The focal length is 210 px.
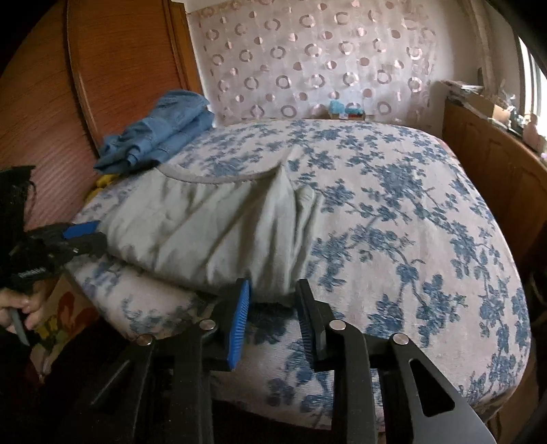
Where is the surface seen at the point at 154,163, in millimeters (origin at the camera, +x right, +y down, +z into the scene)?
(-217, -133, 344)

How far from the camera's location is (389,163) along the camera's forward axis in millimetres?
252

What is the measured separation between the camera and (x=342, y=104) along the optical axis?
1.573 m

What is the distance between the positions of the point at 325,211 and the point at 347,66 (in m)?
1.900

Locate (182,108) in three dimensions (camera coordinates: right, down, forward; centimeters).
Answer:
(-20.2, -29.0, 40.0)

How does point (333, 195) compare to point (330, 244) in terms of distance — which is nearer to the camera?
point (330, 244)

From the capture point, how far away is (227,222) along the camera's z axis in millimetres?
170

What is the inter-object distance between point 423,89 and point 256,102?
1.576 m

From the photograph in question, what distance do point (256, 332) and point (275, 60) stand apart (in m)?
2.085

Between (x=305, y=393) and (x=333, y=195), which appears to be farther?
(x=333, y=195)

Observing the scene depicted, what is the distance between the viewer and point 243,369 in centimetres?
10.3

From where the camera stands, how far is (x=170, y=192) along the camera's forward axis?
0.215 meters

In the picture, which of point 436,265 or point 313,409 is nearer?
point 313,409

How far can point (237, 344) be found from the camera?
2.91 inches

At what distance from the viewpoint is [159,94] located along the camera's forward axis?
83.5cm

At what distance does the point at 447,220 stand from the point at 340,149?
19.1cm

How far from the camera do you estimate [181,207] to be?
19.7 cm

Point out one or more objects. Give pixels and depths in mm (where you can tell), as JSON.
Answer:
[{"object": "wooden headboard", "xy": [112, 68]}, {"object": "pants", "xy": [212, 232], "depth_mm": 165}]
